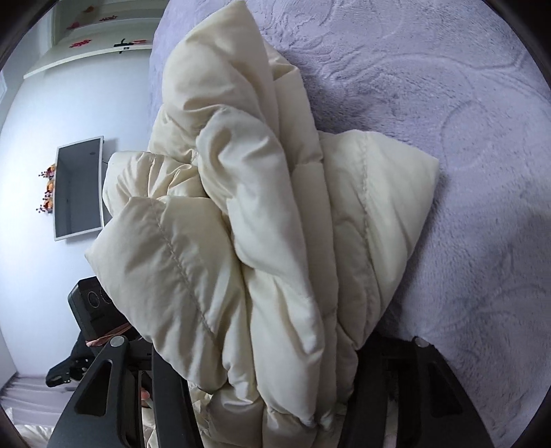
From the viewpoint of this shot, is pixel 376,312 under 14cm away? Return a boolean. True
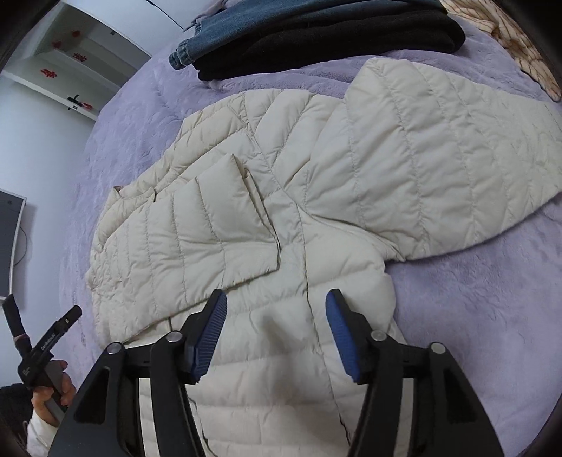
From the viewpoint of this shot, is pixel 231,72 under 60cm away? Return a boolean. True
